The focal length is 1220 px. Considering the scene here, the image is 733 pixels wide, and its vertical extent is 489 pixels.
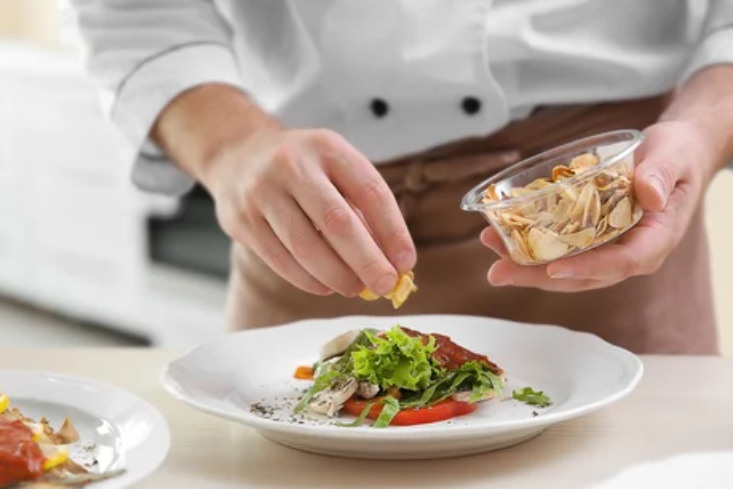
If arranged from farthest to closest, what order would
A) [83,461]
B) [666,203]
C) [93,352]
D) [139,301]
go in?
[139,301] > [93,352] > [666,203] > [83,461]

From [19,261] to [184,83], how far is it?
3618 millimetres

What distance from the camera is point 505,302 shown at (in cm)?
135

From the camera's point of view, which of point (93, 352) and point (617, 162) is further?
point (93, 352)

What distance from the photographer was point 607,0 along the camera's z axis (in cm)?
136

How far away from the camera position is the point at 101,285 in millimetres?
4165

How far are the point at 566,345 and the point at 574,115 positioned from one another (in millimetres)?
341

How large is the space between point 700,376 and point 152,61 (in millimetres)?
627

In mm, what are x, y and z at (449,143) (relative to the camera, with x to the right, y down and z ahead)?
(91, -111, 1339)

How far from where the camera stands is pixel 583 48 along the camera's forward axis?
4.33 ft

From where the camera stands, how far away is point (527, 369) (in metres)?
1.10

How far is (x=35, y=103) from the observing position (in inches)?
171

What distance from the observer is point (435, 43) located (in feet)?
4.26

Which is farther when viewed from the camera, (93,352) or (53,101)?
(53,101)

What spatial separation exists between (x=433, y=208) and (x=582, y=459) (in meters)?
0.50

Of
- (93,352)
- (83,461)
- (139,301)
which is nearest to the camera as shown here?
(83,461)

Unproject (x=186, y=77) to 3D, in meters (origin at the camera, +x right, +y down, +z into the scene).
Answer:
(-0.18, -0.17, 1.24)

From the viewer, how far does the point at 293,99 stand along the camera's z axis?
1.38m

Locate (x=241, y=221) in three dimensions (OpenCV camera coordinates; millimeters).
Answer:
(-109, -20, 1062)

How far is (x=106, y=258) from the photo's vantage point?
4.11 m

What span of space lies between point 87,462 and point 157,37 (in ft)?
1.90

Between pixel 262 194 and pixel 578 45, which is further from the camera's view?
pixel 578 45

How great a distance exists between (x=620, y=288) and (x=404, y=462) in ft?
1.73
